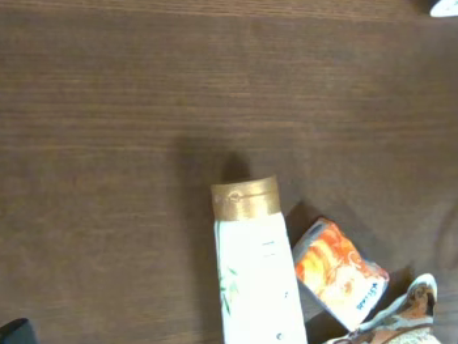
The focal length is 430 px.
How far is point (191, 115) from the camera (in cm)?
32.3
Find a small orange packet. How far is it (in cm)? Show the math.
Pixel: (347, 281)
Opposite edges: (301, 238), (373, 307)
Size in the image = √((373 − 301)² + (307 − 238)²) = 100 px
Physical size ≈ 7.9 cm
Depth = focal length × physical size ÷ size in the image = 430 × 7.9 ÷ 100 = 34.0 cm
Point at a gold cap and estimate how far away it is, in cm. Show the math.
Pixel: (245, 200)
Opposite edges: (214, 204), (277, 195)
Size in the image = √((277 − 214)² + (204 − 195)²) = 64 px
Physical size ≈ 4.4 cm
Depth = focal length × physical size ÷ size in the image = 430 × 4.4 ÷ 64 = 29.6 cm
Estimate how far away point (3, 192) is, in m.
0.29
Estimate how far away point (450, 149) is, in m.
0.38
